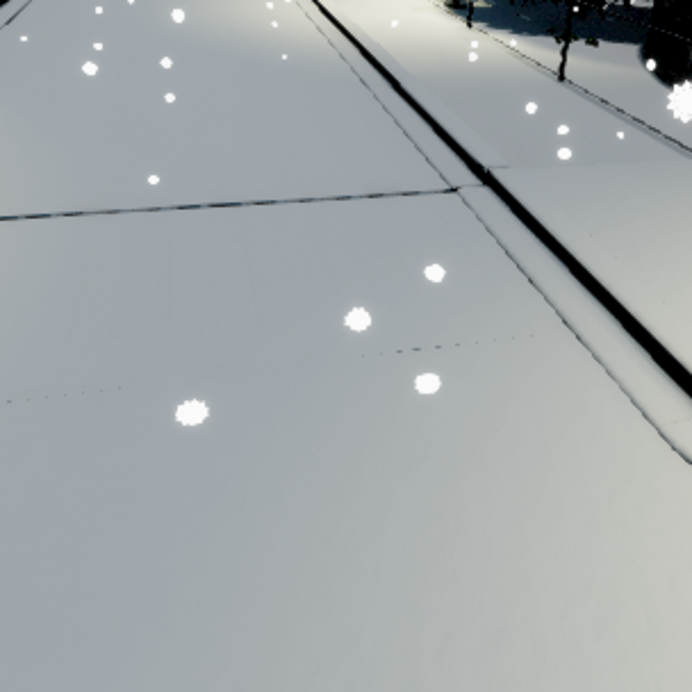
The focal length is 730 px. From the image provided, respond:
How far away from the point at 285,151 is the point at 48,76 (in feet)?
17.3

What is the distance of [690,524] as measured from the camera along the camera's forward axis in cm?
431

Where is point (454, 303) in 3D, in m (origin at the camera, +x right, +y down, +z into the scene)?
(0.97, -0.40, 6.34)

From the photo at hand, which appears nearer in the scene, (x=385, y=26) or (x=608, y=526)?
(x=608, y=526)

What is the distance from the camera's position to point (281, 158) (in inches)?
363

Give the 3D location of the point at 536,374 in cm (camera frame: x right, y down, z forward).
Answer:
(146, 19, 550)

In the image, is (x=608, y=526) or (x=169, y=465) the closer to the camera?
(x=608, y=526)

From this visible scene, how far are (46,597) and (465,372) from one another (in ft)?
9.72

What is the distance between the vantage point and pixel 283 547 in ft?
14.0

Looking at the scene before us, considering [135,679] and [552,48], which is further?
[552,48]

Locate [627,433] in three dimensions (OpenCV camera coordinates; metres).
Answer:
(1.94, 0.58, 4.95)

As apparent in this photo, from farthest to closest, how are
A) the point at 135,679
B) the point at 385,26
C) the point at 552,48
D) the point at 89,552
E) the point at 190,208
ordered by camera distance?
the point at 385,26
the point at 552,48
the point at 190,208
the point at 89,552
the point at 135,679

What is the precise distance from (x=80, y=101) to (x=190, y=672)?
9527mm

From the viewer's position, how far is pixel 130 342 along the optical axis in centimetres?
588

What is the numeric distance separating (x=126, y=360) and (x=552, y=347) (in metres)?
3.26

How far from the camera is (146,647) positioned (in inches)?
151

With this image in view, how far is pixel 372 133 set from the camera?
10172 mm

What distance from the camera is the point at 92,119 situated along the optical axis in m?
10.3

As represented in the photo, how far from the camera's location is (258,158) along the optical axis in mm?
9214

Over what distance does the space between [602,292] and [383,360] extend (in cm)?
207

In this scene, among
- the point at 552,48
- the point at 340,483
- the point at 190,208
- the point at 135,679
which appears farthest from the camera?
the point at 552,48

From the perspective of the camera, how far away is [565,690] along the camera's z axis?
11.7ft

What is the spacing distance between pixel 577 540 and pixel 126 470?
2697mm
